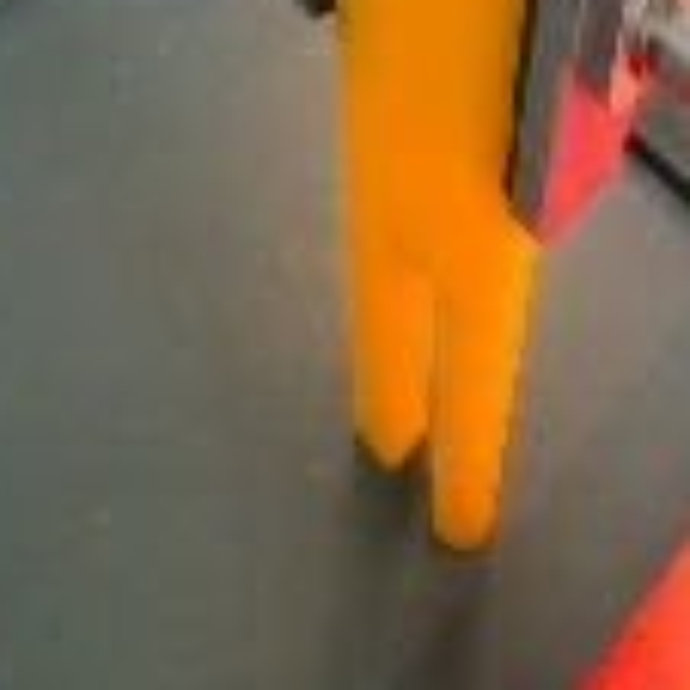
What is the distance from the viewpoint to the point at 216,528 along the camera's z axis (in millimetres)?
239

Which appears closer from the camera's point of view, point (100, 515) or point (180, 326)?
point (100, 515)

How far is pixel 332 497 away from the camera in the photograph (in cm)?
24.2

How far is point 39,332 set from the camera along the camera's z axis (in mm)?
263

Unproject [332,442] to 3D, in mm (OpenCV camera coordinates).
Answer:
(-3, 18, 247)

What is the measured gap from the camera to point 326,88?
295 mm

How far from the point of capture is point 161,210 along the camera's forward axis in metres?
0.28

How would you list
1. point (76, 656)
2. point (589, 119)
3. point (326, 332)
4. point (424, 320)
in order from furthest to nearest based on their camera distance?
1. point (326, 332)
2. point (76, 656)
3. point (424, 320)
4. point (589, 119)

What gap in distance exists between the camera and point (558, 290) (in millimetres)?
263

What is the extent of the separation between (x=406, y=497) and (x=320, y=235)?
6.5cm

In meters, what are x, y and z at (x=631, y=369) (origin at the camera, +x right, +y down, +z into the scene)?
(0.077, 0.005, 0.253)

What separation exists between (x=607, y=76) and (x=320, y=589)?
0.14m

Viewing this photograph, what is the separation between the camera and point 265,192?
279mm

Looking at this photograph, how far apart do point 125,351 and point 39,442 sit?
2.8cm

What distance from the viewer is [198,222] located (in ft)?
0.90

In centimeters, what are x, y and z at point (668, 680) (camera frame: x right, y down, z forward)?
(5.8, 4.5, 17.0)

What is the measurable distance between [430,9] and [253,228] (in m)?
0.15

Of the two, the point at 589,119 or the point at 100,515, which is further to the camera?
the point at 100,515

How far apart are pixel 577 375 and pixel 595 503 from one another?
0.091ft

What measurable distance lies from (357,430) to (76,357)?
77 millimetres

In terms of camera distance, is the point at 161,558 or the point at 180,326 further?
the point at 180,326

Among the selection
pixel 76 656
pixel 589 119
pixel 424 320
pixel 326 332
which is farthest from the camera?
pixel 326 332

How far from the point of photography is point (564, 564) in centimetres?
23.2
